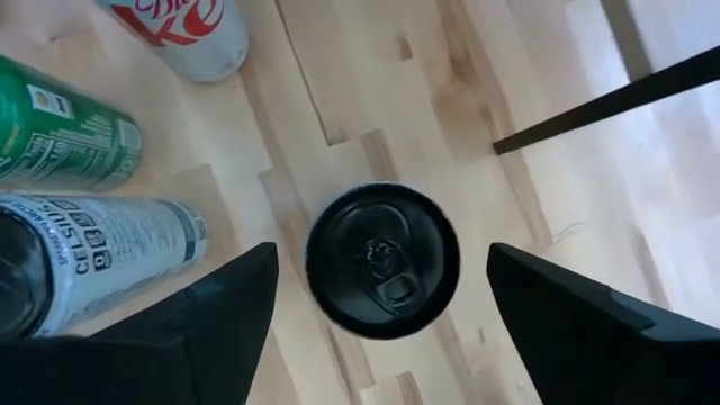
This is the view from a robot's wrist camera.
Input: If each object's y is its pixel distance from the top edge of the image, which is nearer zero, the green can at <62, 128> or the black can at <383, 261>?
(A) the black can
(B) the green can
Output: B
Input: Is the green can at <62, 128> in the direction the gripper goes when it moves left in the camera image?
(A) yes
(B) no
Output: A
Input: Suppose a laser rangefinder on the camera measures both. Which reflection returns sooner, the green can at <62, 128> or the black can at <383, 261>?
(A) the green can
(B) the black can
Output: B
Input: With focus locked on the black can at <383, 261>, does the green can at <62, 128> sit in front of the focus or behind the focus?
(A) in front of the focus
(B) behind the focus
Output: B
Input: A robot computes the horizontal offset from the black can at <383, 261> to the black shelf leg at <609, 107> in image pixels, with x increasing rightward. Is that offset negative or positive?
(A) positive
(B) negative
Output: A
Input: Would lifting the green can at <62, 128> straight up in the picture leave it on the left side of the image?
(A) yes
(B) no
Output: A
